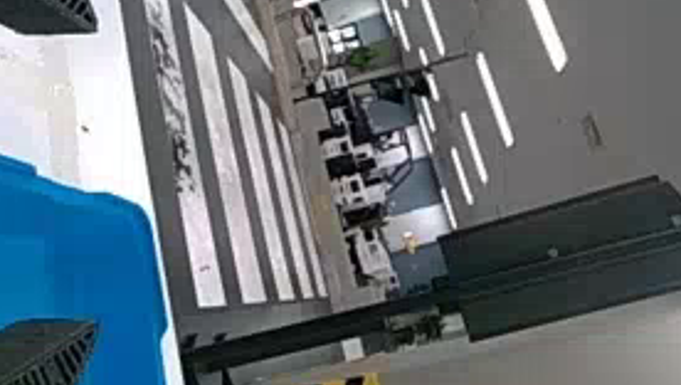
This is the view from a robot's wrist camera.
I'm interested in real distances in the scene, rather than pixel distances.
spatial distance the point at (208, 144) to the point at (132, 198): 290 centimeters
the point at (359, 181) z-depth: 819 centimeters
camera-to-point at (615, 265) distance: 165 centimeters
